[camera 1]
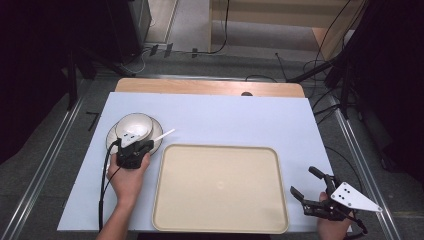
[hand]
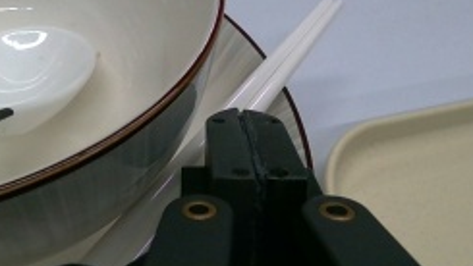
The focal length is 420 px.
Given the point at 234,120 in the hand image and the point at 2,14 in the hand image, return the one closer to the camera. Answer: The point at 234,120 in the hand image.
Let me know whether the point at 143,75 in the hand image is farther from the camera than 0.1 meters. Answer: Yes.
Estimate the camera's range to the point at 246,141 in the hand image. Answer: 0.092 meters.
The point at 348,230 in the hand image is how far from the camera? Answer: 0.068 meters.
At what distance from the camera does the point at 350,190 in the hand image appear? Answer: 0.149 meters.
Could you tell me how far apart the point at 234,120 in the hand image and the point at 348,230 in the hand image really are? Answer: 0.043 meters.
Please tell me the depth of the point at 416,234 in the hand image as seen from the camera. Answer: 0.145 meters.
